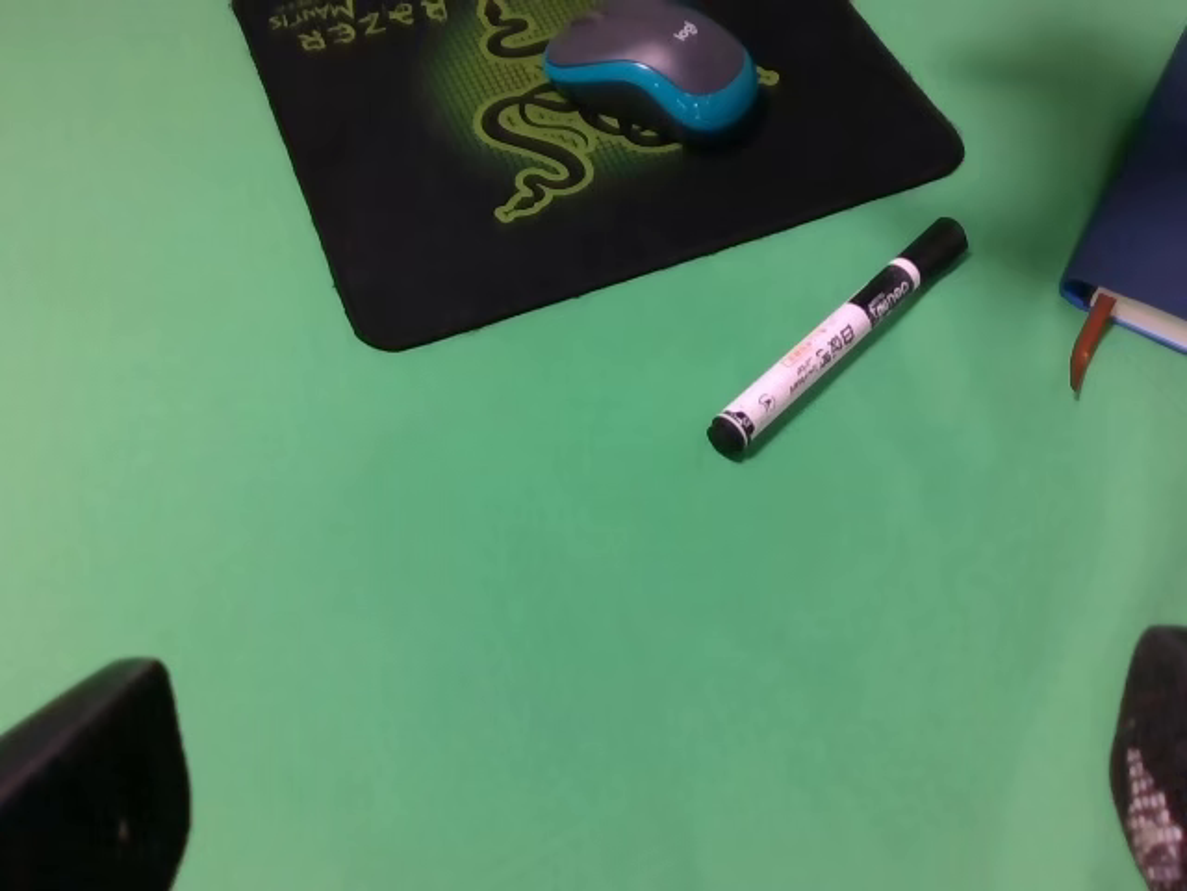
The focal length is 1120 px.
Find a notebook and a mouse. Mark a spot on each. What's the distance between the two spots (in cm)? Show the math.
Notebook: pixel (1132, 251), depth ≈ 45.2 cm
Mouse: pixel (657, 65), depth ≈ 48.0 cm
Difference in the image plane ≈ 20.4 cm
Depth difference = 48.0 − 45.2 = 2.8 cm
Distance = √(difference in the image plane² + depth difference²) = √(20.4² + 2.8²) = 20.6 cm
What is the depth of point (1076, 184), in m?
0.49
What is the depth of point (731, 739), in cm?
36.0
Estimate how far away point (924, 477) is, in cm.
41.3
